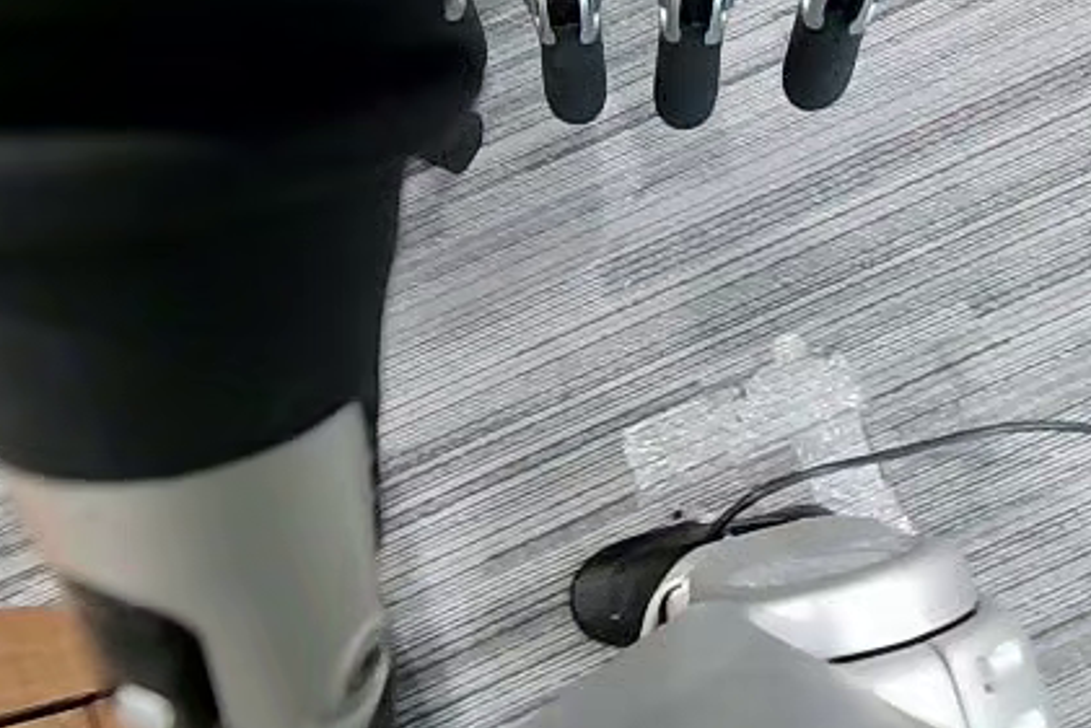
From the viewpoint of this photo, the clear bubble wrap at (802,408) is 59 cm away.
